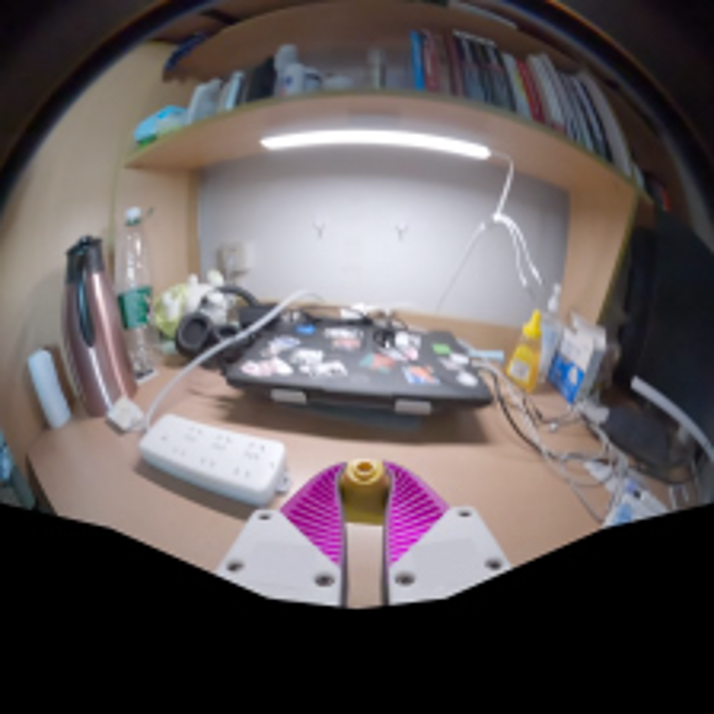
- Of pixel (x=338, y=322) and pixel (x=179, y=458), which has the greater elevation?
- Pixel (x=338, y=322) is higher.
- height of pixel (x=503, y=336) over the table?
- It's 53 mm up.
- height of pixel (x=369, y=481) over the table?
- Its height is 126 mm.
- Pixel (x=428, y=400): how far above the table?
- Its height is 53 mm.
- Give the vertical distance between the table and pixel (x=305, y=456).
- Its height is 0 mm.
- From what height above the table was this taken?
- It's 240 mm up.
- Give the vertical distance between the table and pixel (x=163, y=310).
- Its height is 87 mm.
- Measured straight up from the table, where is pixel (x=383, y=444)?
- It's 0 mm up.
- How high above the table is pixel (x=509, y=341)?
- Its height is 42 mm.
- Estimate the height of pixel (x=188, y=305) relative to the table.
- It's 96 mm up.
